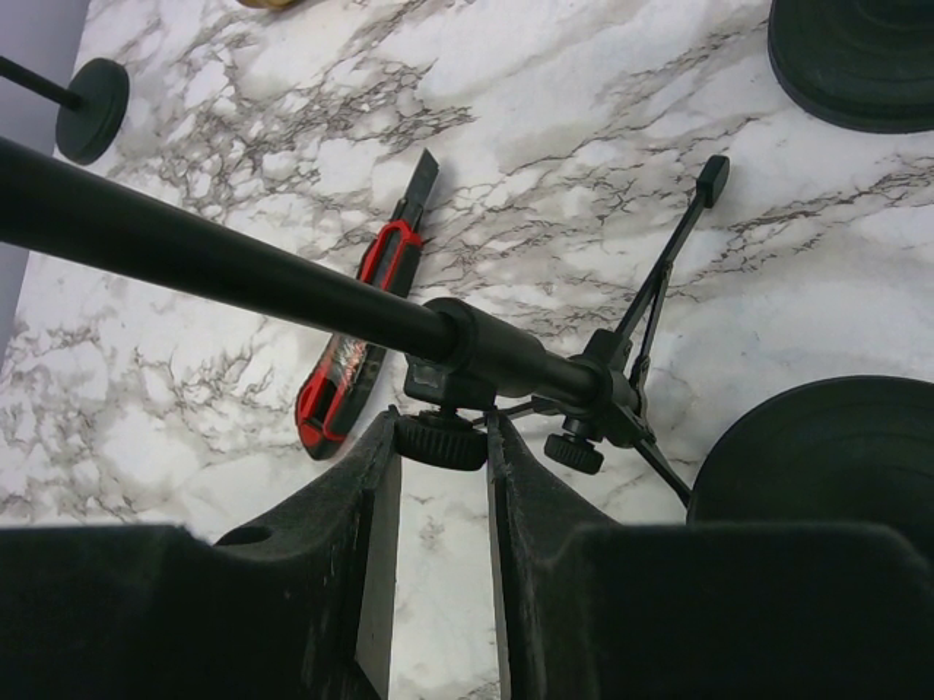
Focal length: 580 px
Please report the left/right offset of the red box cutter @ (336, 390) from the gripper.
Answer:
Left by 70 millimetres.
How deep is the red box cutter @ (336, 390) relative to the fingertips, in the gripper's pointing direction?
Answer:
Around 116 millimetres.
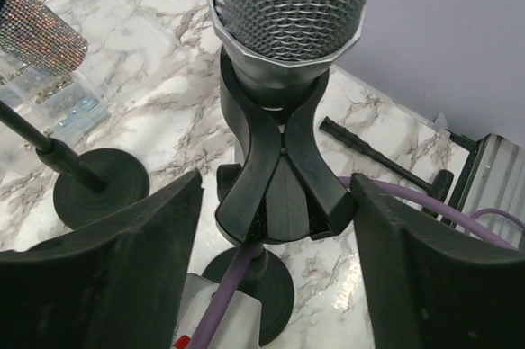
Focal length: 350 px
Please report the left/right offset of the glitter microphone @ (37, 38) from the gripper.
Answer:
Left by 149 millimetres.
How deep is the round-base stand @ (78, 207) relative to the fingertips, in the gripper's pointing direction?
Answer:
Around 123 millimetres.
